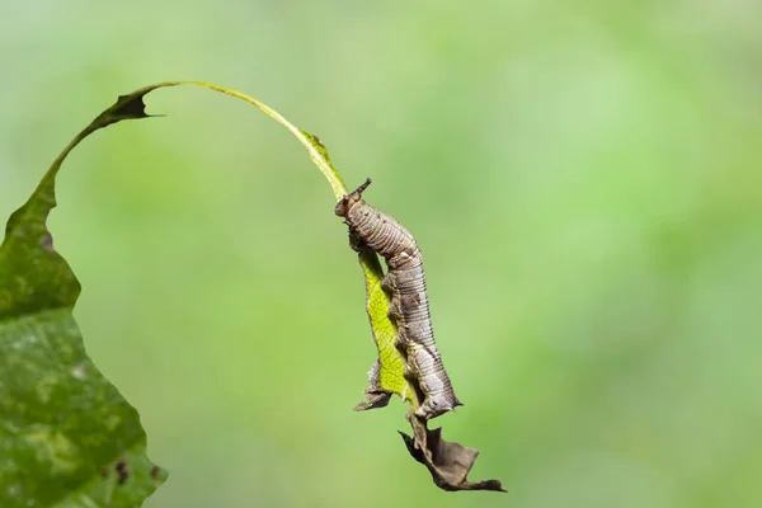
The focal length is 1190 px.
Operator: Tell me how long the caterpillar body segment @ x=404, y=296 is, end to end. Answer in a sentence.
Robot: Along its longest axis, the caterpillar body segment @ x=404, y=296 measures 1.7 inches.
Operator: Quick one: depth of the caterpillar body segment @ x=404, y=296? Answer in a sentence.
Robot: From the viewpoint of this photo, the caterpillar body segment @ x=404, y=296 is 8.2 inches away.
